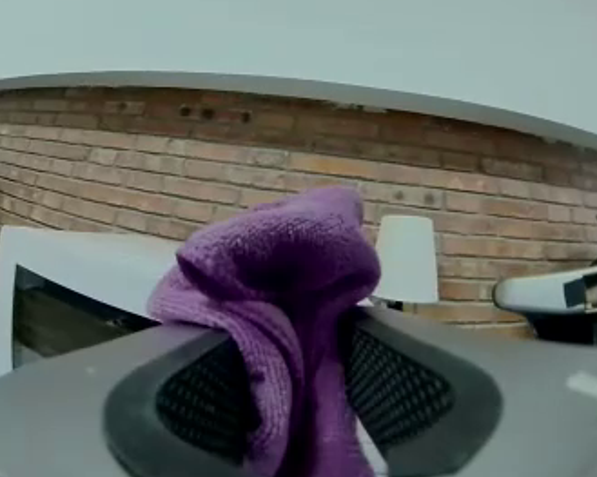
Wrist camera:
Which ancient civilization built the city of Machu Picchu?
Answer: The Inca built Machu Picchu.
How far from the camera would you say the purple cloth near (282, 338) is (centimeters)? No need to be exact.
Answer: Maybe 10 centimeters.
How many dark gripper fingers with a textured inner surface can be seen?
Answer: There are two dark gripper fingers.
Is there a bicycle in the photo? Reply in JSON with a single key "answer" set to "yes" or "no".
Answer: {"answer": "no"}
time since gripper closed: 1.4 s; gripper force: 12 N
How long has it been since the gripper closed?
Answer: 1.4 s
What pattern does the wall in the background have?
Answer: The wall has a pattern of rows of bricks.
